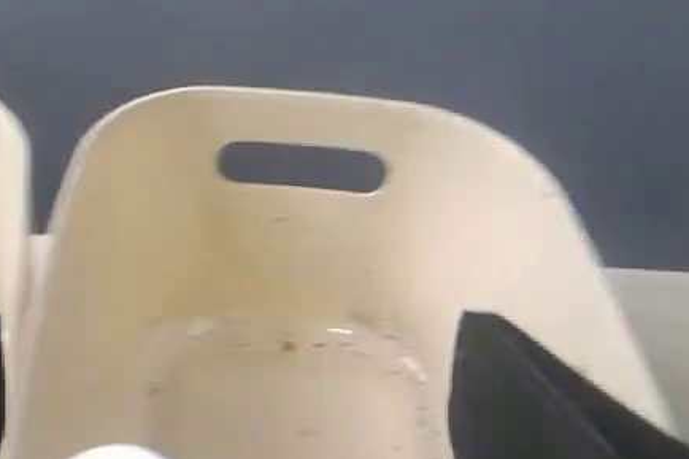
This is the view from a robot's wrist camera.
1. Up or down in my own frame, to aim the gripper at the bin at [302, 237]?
down
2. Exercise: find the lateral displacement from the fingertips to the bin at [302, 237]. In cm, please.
right by 3.4 cm
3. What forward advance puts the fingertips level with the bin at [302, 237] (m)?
0.226 m
